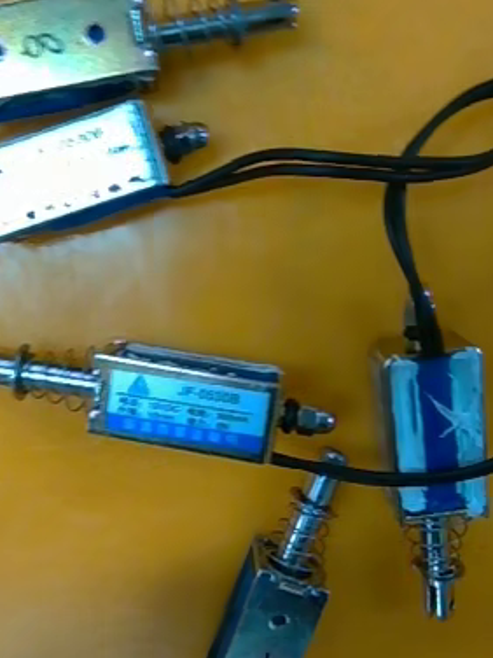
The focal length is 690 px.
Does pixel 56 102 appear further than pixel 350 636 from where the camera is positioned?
No

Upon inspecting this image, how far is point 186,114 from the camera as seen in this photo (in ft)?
0.384

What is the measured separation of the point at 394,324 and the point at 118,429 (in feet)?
0.170

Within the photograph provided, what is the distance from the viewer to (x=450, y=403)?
0.111 m

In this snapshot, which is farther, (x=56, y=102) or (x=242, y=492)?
(x=242, y=492)

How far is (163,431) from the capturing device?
10.8cm

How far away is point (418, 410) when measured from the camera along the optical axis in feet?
0.364

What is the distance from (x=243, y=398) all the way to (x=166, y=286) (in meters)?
0.027

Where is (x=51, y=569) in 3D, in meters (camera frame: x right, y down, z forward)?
(-0.037, 0.046, 0.128)

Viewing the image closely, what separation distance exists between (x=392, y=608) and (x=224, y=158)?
0.090 m

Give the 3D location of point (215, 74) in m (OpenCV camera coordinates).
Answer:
(-0.005, -0.042, 0.116)

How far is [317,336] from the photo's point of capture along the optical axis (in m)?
0.123

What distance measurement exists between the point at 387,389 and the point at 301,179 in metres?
0.039

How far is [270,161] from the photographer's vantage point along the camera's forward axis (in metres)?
0.104

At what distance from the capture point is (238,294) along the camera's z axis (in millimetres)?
122

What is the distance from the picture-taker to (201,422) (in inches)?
4.23

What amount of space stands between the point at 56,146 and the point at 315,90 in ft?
0.145

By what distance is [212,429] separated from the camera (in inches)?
4.23

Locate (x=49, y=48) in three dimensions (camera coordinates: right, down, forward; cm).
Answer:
(-2.9, -4.1, 10.2)

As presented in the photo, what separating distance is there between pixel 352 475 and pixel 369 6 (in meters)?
0.077
